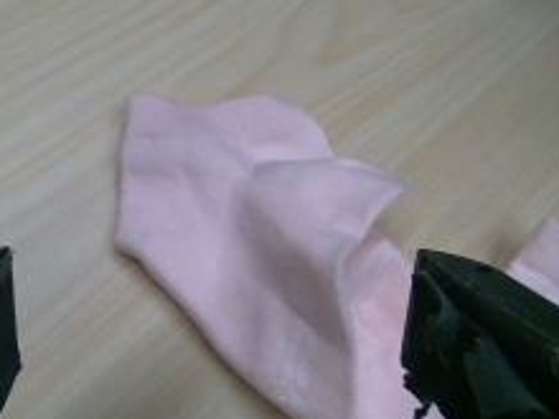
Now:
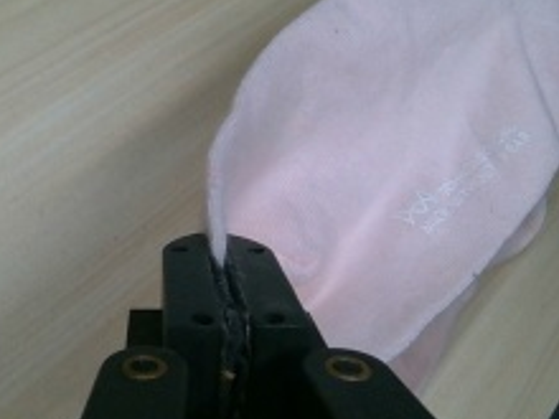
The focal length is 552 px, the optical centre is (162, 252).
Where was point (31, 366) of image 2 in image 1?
out of view
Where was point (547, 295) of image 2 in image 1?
out of view
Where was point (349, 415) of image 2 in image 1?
on the gripper
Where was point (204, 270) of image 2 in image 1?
on the gripper
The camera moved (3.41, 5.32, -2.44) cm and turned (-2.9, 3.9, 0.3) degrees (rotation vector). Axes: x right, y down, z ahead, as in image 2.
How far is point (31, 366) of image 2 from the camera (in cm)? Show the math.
Same point in image 1: out of view, so can't triangulate
Depth: about 16.7 cm
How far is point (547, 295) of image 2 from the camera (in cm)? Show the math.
Same point in image 1: out of view, so can't triangulate
Depth: about 22.4 cm
